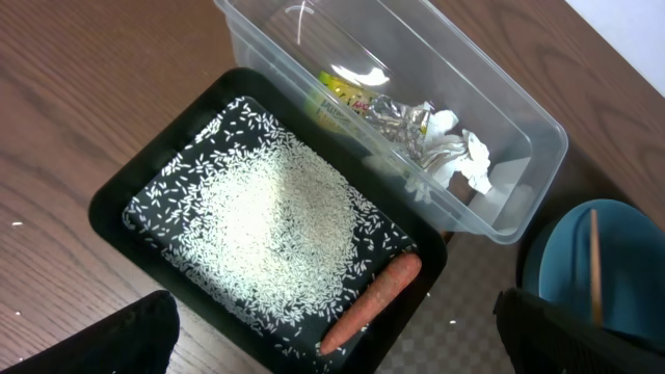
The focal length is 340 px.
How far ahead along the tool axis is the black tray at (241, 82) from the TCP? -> That'd be 26.1 cm.
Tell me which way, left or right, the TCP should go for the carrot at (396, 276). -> Right!
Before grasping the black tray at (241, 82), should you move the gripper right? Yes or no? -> No.
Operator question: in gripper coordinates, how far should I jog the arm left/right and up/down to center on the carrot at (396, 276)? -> Move 5.9 cm right and 14.5 cm down.
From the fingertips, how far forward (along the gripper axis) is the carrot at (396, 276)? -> 18.0 cm ahead.
